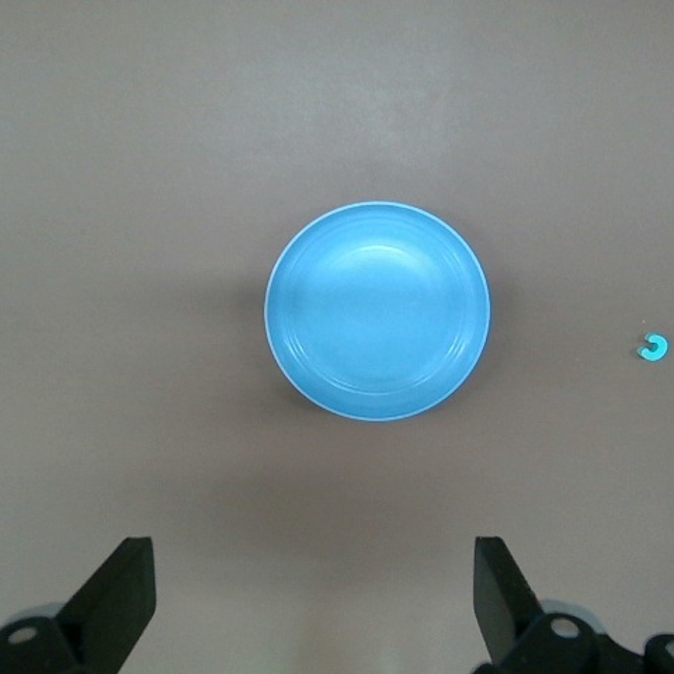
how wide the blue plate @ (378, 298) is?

196 millimeters

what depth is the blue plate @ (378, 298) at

494 millimeters

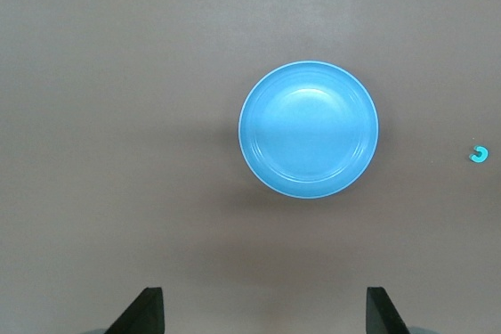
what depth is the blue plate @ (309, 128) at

506 millimeters

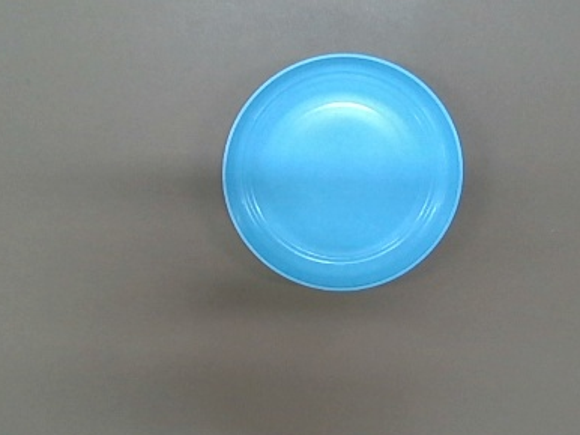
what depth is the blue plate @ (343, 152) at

493 millimeters

